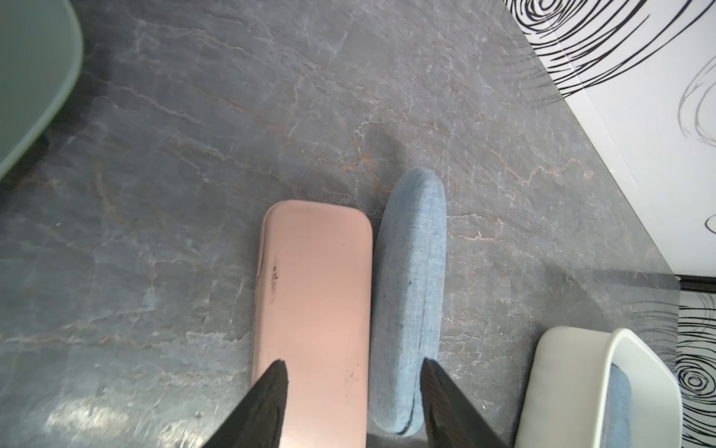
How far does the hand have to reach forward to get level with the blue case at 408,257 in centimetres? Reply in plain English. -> The blue case at 408,257 lies ahead of the gripper tips, along the gripper axis, by 6.5 cm.
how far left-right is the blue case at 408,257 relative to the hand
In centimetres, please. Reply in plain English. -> Centering the tool tip on the blue case at 408,257 calls for a sideways translation of 3.2 cm to the right.
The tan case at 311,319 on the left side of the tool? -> yes
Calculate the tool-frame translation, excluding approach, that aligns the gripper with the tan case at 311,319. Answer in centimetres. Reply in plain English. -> Aligning the claw with the tan case at 311,319 in the end effector's frame takes 2.5 cm to the left and 2.4 cm down.
